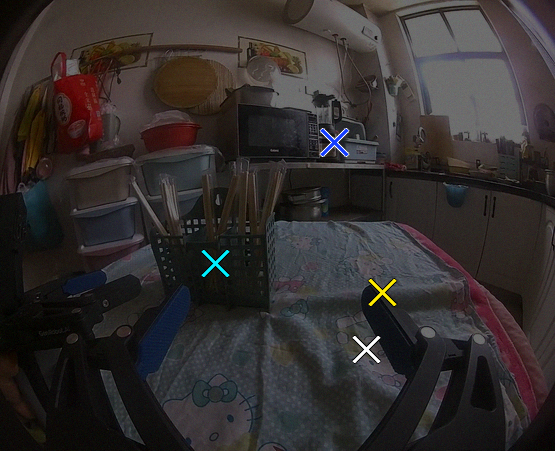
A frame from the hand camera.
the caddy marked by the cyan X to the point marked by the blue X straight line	108.2 cm
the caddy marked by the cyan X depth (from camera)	26.5 cm
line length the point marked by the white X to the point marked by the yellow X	10.2 cm
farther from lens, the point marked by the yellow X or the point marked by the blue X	the point marked by the blue X
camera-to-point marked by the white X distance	18.2 cm
